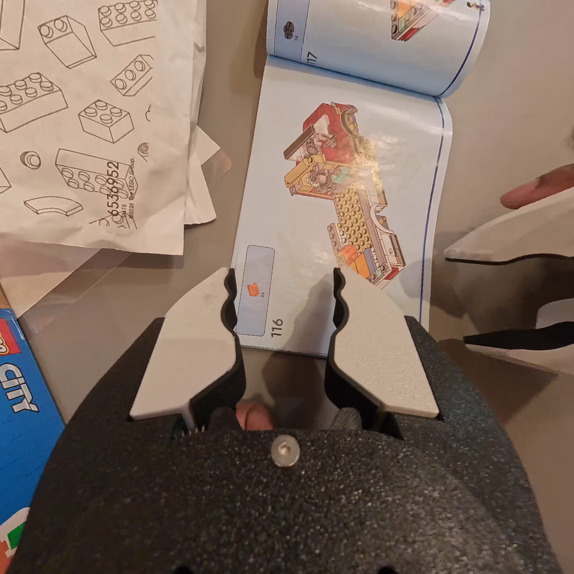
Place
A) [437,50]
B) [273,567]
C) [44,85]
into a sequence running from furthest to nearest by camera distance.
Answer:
[437,50] → [44,85] → [273,567]

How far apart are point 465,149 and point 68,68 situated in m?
0.24

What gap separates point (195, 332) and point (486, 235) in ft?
0.44

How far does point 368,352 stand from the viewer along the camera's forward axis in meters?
0.08

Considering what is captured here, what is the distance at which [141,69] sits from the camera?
0.11 m

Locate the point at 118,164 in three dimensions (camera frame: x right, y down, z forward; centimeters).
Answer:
(-7.8, -5.7, 11.2)

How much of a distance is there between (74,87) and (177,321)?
0.372 feet

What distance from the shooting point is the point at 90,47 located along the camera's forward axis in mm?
106

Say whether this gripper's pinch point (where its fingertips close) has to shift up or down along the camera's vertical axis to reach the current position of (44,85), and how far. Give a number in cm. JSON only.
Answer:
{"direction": "up", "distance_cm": 7.5}

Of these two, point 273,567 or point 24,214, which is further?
point 24,214

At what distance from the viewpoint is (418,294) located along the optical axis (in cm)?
16.0

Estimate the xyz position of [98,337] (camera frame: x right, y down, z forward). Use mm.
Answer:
(-107, 28, 136)

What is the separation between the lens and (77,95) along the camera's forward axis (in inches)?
4.14

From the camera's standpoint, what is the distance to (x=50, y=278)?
13.6cm

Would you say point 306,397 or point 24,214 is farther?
point 306,397

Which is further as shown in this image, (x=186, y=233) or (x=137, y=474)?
(x=186, y=233)

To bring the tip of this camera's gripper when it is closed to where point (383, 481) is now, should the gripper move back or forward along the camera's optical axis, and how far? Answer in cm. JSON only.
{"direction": "back", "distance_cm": 9.9}

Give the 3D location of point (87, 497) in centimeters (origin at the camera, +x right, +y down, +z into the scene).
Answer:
(-3.8, 4.0, 4.6)

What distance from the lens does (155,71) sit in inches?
4.52

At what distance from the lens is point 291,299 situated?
149mm

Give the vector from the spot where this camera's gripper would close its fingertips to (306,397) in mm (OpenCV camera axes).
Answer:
(13, 77, 2)

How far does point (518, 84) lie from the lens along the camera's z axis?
18.9cm

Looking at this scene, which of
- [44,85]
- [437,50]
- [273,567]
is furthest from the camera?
[437,50]

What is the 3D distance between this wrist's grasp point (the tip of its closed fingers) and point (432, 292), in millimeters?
101

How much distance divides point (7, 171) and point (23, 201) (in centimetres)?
1.3

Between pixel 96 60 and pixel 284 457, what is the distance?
170 mm

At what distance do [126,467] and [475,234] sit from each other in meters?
0.15
